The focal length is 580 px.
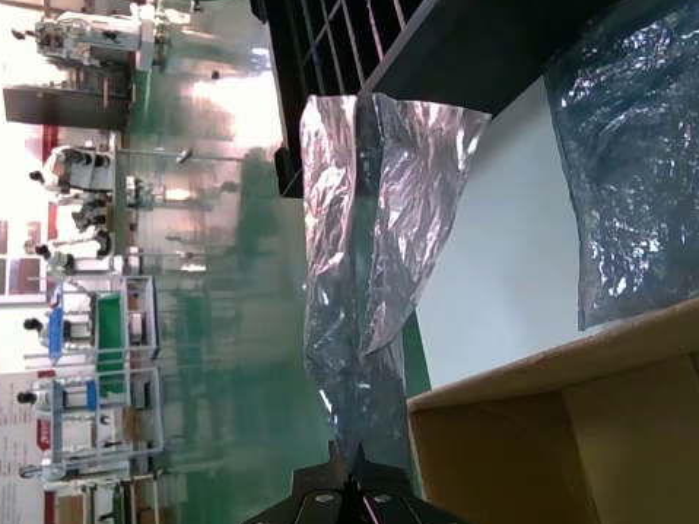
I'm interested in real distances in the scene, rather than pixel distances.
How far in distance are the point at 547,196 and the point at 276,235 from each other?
3.054 metres

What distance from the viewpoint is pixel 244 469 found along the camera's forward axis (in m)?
3.978

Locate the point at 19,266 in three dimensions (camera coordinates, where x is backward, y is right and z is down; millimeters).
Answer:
(-6622, -3930, 53)

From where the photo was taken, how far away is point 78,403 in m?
5.919

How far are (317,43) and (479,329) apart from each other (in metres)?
0.355

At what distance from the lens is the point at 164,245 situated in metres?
6.338

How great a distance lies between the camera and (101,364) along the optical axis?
19.485 ft

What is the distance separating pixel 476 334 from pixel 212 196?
4.331m

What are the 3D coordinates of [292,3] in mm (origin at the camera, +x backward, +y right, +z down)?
(-691, -70, -317)

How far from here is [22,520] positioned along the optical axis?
602.7cm

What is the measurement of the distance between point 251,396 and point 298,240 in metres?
1.264

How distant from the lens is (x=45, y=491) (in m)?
6.152

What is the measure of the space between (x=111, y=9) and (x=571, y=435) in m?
6.683

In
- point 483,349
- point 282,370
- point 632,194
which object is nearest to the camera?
point 632,194

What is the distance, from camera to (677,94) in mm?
383

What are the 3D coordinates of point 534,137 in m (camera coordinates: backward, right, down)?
(-0.521, 0.167, -0.112)

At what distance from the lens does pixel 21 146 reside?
6.918 meters

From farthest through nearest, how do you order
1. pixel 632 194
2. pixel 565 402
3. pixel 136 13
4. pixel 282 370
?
pixel 136 13 > pixel 282 370 > pixel 565 402 > pixel 632 194

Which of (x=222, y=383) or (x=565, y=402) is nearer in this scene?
(x=565, y=402)

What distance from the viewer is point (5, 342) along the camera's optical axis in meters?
6.381

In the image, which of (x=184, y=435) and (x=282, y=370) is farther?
(x=184, y=435)

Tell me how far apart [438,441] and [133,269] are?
6.850 meters

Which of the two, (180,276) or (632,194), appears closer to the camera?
(632,194)
